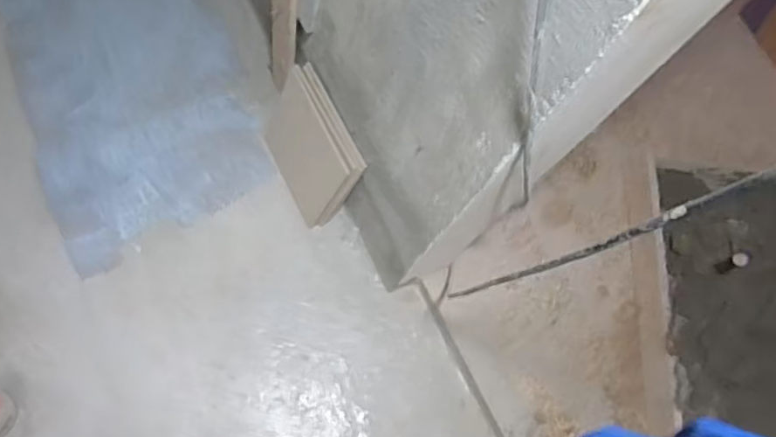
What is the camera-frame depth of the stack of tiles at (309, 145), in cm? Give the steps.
Edge pixels: (307, 63), (312, 227)
Real size across the view ≈ 42.1 cm
Apparent size = √((312 − 307)² + (227 − 63)²) = 164 px
Focal length ≈ 560 px
Depth = focal length × real size / apparent size = 560 × 42.1 / 164 = 143.8 cm
